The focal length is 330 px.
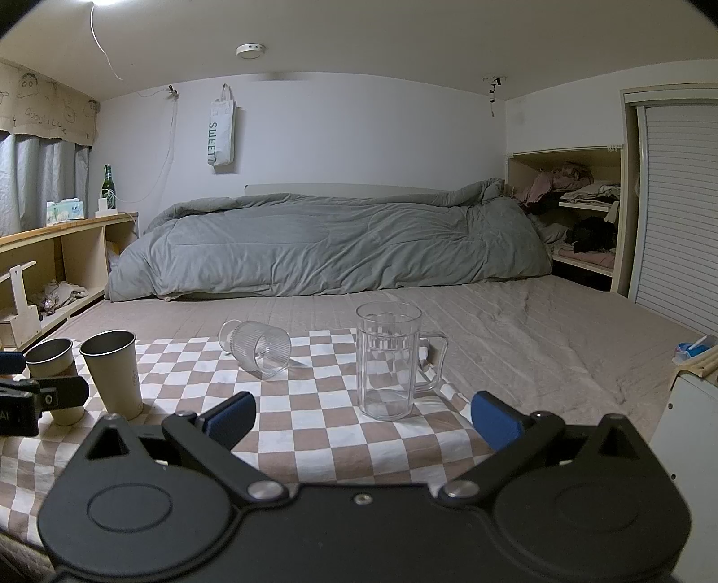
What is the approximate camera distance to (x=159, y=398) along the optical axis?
0.399 meters

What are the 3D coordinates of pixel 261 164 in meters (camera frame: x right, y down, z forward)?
(-0.491, -0.678, 1.393)

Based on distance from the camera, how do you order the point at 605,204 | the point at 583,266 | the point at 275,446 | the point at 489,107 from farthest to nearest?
the point at 489,107, the point at 583,266, the point at 605,204, the point at 275,446

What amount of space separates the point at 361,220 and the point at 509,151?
3.293ft

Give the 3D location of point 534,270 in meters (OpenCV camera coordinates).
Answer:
(0.739, -0.181, 1.347)

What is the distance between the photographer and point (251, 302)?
3.549ft

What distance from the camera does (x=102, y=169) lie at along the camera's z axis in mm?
1171

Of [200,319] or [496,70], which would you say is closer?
[200,319]

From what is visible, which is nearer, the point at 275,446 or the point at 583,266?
the point at 275,446

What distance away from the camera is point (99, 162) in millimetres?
1154

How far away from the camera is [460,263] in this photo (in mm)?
1306

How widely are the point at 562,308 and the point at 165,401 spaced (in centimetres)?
113.4

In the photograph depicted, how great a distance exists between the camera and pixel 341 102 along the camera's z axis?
137.5 centimetres

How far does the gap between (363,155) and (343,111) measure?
24.8 cm

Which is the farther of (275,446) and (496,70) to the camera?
(496,70)

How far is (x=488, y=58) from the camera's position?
3.429 feet

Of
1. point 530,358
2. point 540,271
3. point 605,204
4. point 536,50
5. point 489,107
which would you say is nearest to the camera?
point 530,358

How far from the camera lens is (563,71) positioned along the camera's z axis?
0.977 metres

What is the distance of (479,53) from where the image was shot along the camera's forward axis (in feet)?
3.337

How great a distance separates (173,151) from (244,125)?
367 mm

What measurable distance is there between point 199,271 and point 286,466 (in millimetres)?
956

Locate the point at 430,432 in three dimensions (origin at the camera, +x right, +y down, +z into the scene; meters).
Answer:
(0.073, 0.140, 0.366)

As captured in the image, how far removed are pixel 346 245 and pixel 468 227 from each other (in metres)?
0.604
